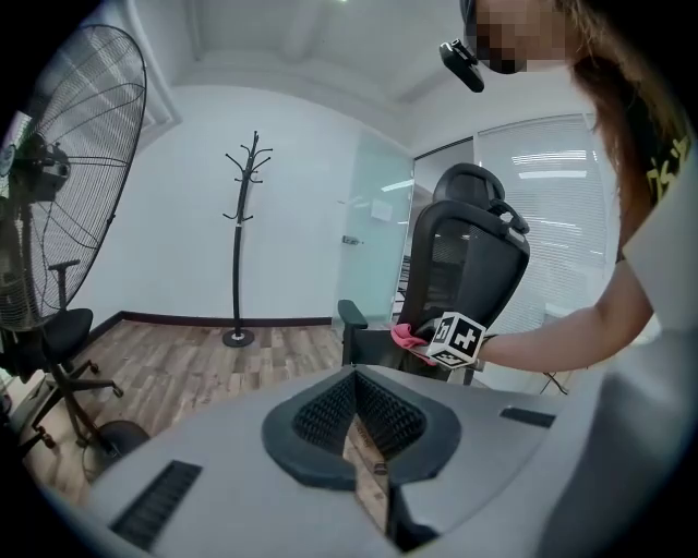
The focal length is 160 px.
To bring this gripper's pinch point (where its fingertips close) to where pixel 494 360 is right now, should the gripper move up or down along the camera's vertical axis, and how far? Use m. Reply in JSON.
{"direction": "down", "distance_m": 0.083}

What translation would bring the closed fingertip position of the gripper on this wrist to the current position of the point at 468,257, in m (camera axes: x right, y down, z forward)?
(0.281, -0.109, 0.242)

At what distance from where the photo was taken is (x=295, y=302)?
1663 millimetres

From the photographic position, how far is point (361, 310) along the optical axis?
6.587 ft

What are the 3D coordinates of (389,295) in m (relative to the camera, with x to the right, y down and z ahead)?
(0.526, 0.205, 2.149)

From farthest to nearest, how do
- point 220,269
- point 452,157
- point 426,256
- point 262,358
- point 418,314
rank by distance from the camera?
point 452,157 → point 220,269 → point 262,358 → point 418,314 → point 426,256

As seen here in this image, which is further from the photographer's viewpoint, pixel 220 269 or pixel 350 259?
pixel 350 259

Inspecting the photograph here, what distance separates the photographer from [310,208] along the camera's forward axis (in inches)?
59.72

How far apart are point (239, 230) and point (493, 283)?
1.55m

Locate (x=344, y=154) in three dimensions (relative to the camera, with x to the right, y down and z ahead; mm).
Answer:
(-67, -1357, 1511)

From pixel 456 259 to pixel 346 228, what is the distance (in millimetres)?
1480

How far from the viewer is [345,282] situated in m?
1.84

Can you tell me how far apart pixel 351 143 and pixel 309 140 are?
0.47 m

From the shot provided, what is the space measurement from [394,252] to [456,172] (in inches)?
65.67

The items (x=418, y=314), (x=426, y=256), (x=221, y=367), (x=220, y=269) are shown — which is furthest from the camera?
(x=220, y=269)

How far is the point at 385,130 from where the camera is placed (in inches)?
64.82

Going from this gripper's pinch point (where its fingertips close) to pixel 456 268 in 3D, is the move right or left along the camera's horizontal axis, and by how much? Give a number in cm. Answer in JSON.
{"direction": "right", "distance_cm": 25.2}

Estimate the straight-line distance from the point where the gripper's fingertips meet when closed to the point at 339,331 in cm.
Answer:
174.8

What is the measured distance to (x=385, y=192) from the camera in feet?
5.89

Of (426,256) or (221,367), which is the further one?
(221,367)

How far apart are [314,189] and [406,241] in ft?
4.25

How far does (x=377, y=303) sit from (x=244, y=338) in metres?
1.54

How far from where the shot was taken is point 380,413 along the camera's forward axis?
0.248 ft

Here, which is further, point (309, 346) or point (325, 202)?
point (325, 202)

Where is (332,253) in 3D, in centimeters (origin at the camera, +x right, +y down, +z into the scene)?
(-19.1, -28.6, 170.6)

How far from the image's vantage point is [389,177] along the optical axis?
178.0 centimetres

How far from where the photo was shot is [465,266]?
364 millimetres
